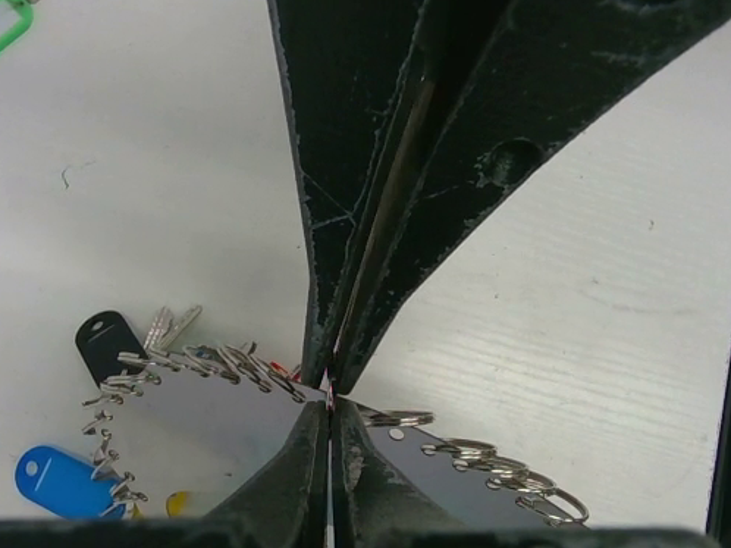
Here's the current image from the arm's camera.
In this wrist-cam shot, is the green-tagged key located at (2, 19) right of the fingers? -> no
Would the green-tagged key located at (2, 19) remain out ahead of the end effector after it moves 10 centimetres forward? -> yes
